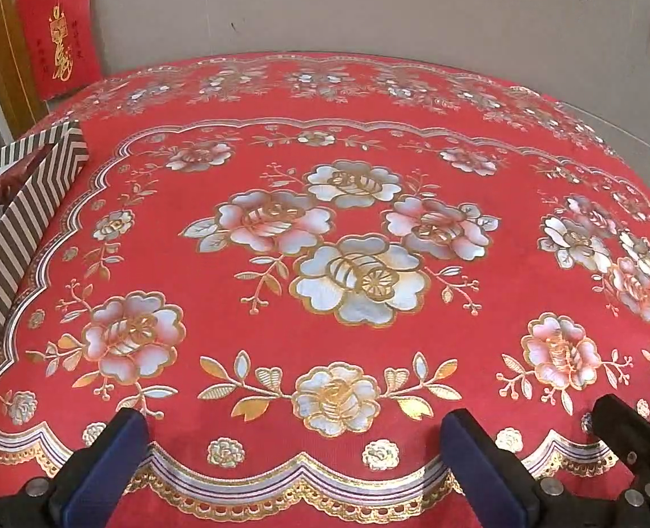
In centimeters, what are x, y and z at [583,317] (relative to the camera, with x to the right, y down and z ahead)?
(14.2, 2.3, 15.1)

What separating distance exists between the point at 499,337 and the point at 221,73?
0.433 metres

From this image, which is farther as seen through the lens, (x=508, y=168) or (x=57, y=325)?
(x=508, y=168)

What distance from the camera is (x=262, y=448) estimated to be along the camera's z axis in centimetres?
10.2

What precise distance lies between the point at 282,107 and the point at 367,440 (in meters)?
0.286

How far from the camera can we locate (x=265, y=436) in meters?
0.104

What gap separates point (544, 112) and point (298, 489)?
554 millimetres

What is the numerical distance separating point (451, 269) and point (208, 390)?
0.124m

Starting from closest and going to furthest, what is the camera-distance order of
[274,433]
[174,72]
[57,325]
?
[274,433] → [57,325] → [174,72]

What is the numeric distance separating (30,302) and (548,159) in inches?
16.57

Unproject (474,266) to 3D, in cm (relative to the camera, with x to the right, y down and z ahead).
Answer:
(7.7, 0.0, 16.9)

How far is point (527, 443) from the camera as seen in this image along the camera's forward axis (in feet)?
0.346

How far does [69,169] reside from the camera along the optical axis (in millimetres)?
202

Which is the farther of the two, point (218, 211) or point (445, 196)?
point (445, 196)

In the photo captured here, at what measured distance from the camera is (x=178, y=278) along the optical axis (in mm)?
149

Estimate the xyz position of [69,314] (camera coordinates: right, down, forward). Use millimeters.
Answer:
(-119, 20, 131)

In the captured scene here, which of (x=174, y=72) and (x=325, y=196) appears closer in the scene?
(x=325, y=196)

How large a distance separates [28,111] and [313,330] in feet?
2.408

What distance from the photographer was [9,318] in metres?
0.126

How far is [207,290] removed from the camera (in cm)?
14.6

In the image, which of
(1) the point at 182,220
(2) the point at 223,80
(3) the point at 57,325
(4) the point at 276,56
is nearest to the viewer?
(3) the point at 57,325

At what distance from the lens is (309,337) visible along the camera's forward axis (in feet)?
0.439

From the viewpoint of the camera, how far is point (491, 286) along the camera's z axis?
0.526ft
